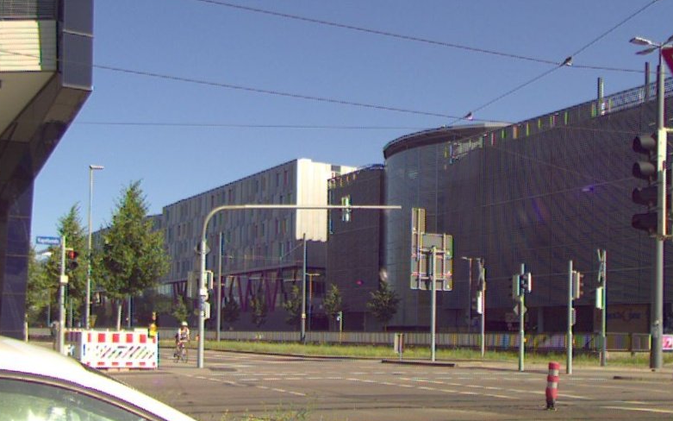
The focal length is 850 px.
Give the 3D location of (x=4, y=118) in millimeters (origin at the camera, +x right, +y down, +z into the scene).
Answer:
(-12346, -3222, 31340)

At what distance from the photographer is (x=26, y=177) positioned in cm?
3087

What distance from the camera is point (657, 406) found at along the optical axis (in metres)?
14.7

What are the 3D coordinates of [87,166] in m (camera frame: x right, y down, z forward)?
(-11.95, -1.95, 40.31)

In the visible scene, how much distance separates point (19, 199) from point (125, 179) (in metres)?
6.27

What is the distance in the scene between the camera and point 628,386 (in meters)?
20.0

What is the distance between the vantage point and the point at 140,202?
36500 mm

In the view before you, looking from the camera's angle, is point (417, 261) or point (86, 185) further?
point (86, 185)

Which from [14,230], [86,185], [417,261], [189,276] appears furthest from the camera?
[86,185]

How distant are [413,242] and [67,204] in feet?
65.6

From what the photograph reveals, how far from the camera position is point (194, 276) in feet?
90.9

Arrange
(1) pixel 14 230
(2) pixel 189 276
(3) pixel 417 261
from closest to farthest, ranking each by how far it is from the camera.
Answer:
(2) pixel 189 276
(1) pixel 14 230
(3) pixel 417 261

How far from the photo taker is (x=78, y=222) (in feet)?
146

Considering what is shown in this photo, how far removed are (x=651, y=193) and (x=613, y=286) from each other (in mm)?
74072

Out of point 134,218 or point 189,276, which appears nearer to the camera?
point 189,276

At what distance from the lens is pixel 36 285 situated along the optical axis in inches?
2078

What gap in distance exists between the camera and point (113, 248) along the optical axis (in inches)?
1388

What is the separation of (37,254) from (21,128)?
2250cm

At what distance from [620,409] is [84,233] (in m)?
30.7

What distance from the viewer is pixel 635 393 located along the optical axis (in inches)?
709

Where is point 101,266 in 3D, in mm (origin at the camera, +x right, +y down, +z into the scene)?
(-9964, 2290, 35230)

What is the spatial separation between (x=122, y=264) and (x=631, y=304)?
2223 inches
